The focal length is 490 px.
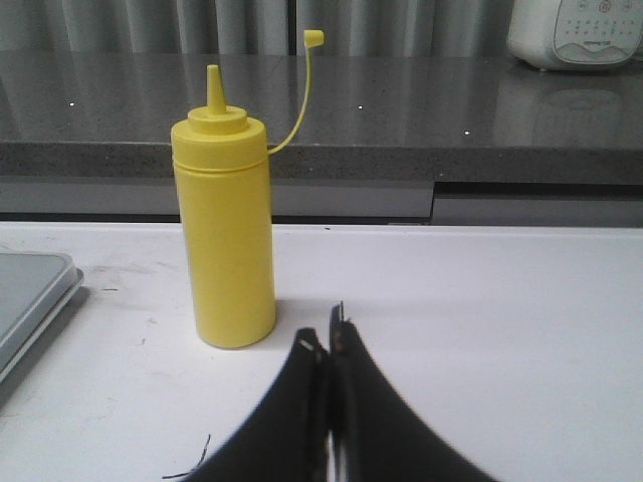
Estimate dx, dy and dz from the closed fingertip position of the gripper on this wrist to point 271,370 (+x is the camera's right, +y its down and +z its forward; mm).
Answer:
(-36, 69, 239)

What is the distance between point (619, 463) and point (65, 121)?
2.022ft

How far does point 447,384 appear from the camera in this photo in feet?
1.125

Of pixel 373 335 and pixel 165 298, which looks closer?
pixel 373 335

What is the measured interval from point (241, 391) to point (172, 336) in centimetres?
8.3

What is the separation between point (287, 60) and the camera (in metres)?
0.996

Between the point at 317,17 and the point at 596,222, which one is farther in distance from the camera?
the point at 317,17

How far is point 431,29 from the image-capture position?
3.490 ft

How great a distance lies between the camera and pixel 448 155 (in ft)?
1.674

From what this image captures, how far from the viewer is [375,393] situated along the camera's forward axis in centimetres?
8.2

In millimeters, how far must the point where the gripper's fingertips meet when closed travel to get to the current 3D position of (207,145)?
215

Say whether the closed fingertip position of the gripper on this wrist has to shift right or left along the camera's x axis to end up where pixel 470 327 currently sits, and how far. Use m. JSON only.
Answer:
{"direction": "right", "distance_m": 0.119}

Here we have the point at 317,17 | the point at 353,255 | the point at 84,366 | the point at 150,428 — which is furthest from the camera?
the point at 317,17

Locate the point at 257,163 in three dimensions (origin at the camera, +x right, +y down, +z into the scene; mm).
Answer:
(-39, -43, 321)

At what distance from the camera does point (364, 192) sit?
1.796 ft

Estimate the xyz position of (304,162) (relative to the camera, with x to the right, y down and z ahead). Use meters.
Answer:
(-0.014, -0.071, 0.519)

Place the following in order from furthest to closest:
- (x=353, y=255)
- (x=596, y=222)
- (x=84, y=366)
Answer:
(x=596, y=222) → (x=353, y=255) → (x=84, y=366)

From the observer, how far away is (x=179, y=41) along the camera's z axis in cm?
109.6

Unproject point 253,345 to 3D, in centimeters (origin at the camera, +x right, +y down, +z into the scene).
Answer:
(-4.9, 8.9, 37.8)

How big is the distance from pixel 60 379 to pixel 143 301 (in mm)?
96

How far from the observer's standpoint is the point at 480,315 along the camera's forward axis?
412 millimetres

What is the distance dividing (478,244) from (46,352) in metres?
0.405

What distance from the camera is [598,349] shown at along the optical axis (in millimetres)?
374

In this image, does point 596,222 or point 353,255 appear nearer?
point 353,255

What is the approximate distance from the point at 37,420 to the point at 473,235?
0.426 metres

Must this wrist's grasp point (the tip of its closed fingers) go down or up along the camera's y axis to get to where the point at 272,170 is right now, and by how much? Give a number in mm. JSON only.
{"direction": "up", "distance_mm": 95}

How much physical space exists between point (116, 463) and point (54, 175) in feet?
1.156
